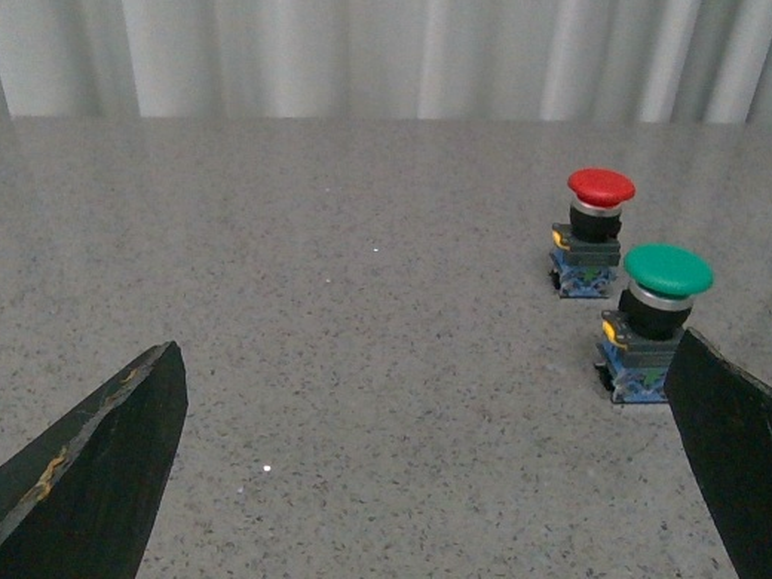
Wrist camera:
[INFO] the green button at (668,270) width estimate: 37 mm
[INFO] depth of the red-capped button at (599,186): 344 mm
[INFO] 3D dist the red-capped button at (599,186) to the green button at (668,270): 88 mm
